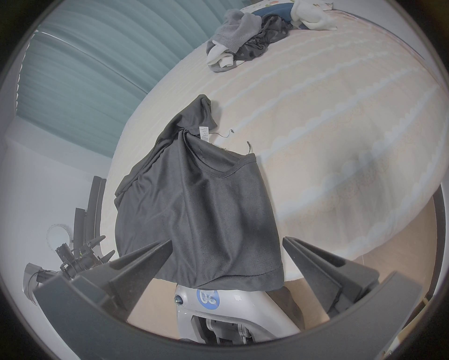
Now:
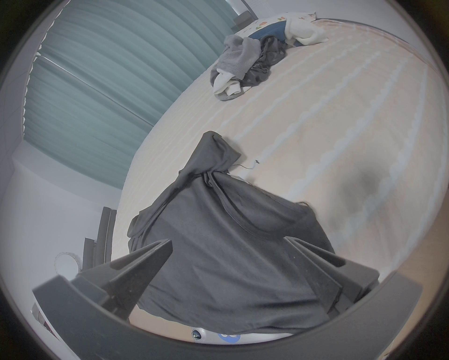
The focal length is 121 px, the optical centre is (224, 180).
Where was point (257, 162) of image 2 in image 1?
[232, 131]
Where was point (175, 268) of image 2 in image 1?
[152, 225]
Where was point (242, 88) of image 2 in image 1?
[235, 61]
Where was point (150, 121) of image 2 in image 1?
[145, 88]
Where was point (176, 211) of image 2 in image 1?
[158, 173]
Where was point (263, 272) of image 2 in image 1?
[220, 229]
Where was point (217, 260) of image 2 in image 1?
[185, 216]
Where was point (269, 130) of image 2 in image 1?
[249, 103]
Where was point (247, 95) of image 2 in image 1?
[238, 69]
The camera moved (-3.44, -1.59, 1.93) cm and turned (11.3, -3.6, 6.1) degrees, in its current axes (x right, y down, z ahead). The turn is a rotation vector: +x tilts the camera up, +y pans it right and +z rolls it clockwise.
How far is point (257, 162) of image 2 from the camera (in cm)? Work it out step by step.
In image 1: (232, 131)
Lens distortion: small
Without the rotation = (232, 131) rotated by (-11.3, 3.6, -6.1) degrees = (235, 156)
Shift in x = 235 - 257 = -22 px
Pixels from centre = 235 - 224 = 11 px
Depth = (focal length * move right - pixels from centre * move ahead) / shift = (121 * (-3.44) - 11 * 1.93) / (-22) = (-416.24 - 21.23) / (-22) = -437.47 / (-22) = 19.9 cm
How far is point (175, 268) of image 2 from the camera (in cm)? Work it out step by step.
In image 1: (152, 225)
Lens distortion: too large to triangulate
Depth ~ 20.4 cm
